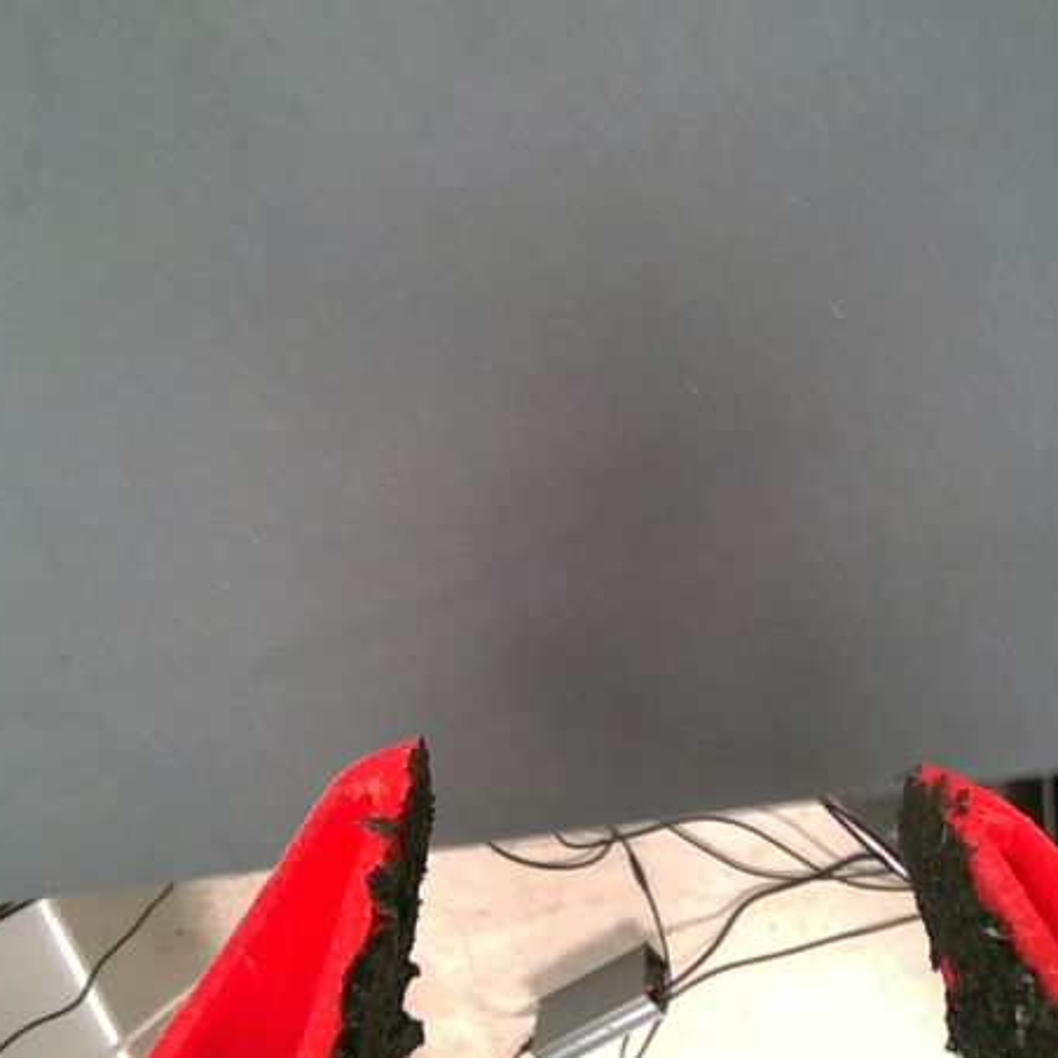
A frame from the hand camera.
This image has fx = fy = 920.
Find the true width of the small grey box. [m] 0.11 metres
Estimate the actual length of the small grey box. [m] 0.25 metres
